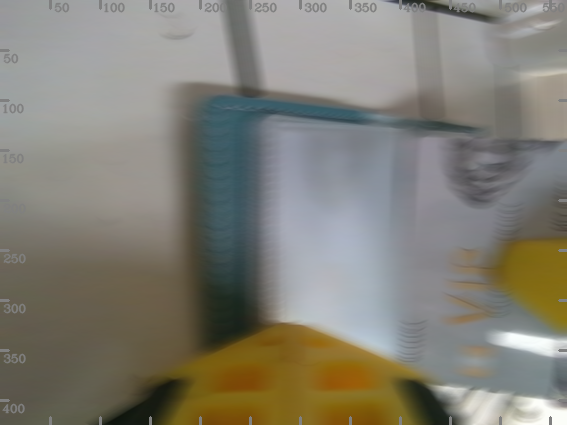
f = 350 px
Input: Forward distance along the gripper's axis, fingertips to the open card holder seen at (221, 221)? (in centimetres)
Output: Still 0.6 centimeters.
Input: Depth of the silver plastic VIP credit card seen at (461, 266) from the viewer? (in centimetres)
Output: Looks like 11.9 centimeters.
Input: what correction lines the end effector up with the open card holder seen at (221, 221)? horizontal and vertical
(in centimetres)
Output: The move is 1.6 centimeters to the left and 3.3 centimeters up.
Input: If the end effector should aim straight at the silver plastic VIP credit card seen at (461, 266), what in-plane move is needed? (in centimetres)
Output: Shift 6.0 centimeters to the right and 0.4 centimeters up.
